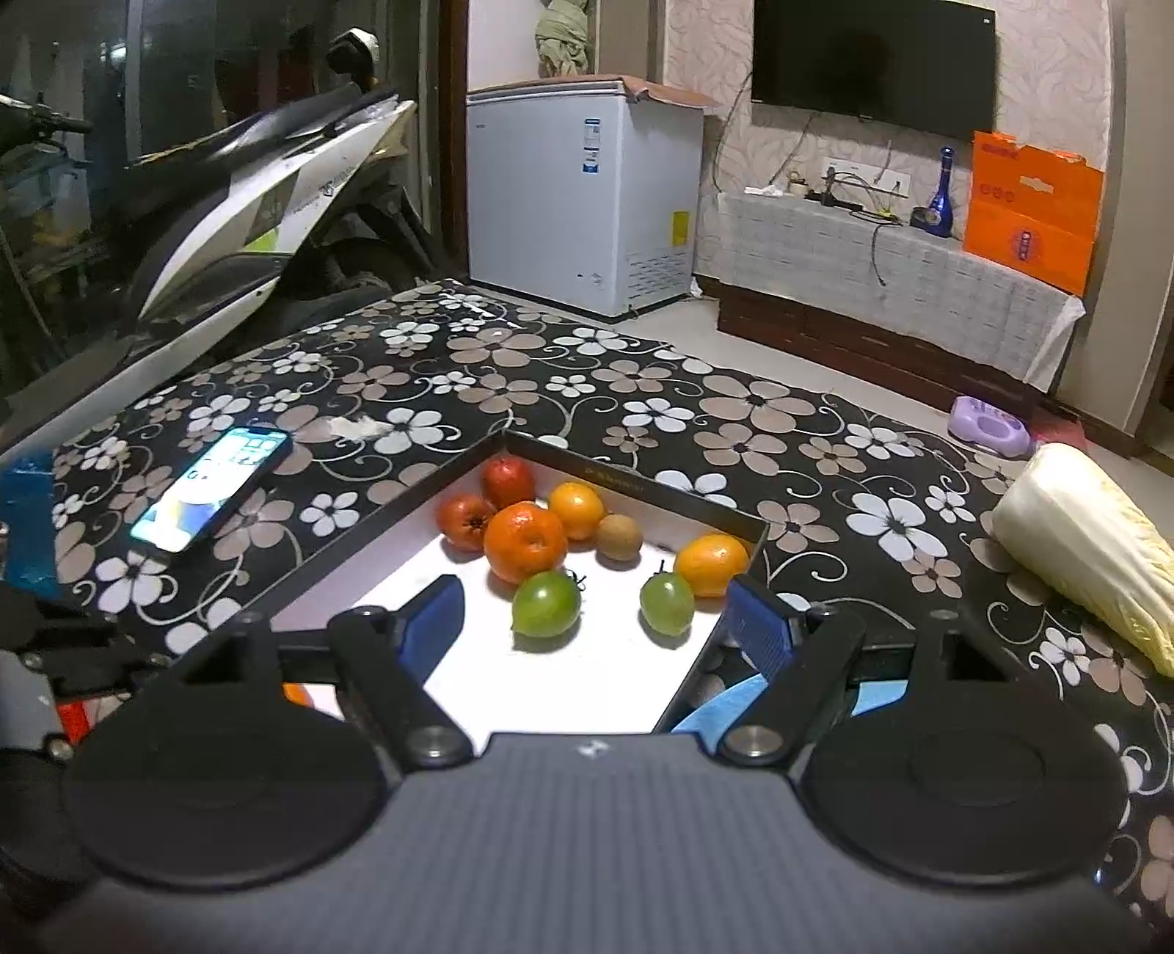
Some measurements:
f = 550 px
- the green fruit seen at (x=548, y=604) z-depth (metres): 0.24
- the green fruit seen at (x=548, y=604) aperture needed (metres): 0.03
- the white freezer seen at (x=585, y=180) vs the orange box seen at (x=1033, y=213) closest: orange box
